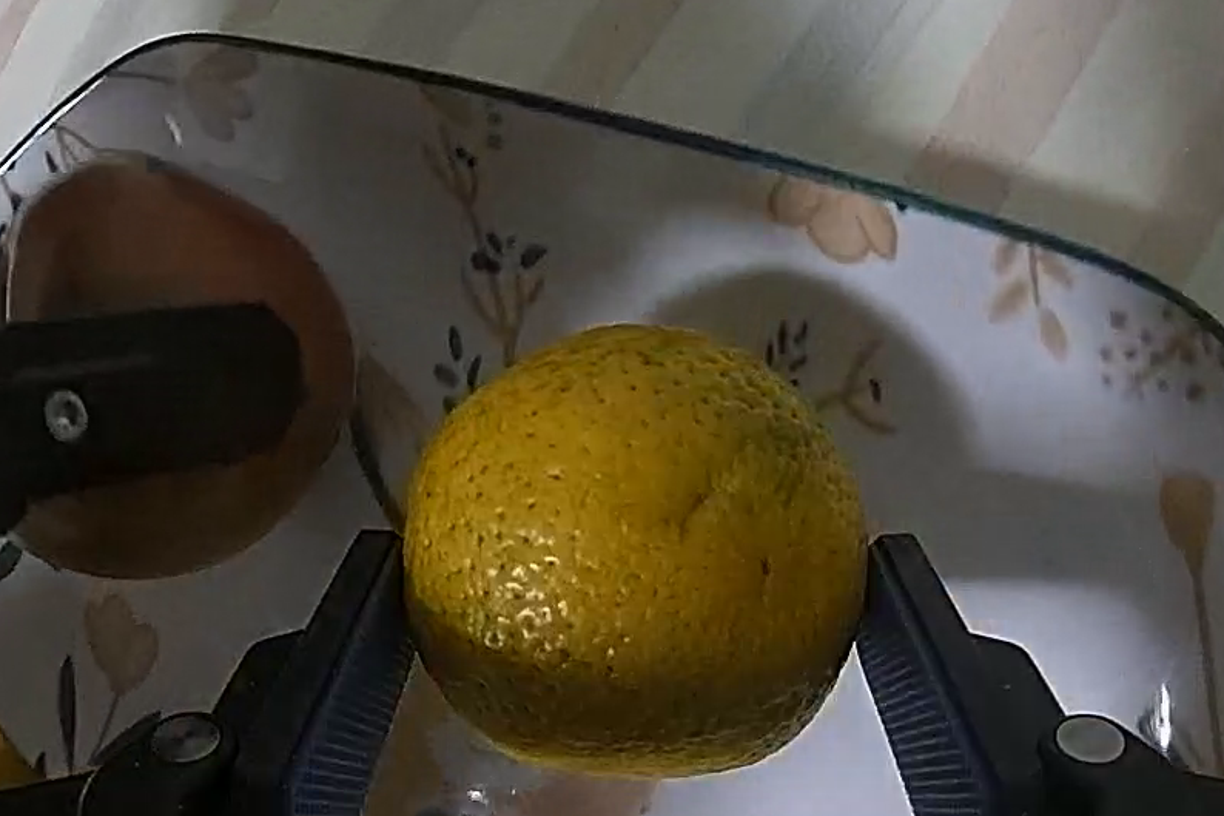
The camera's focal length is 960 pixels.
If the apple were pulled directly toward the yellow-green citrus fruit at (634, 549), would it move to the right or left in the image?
right
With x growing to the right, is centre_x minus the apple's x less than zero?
no
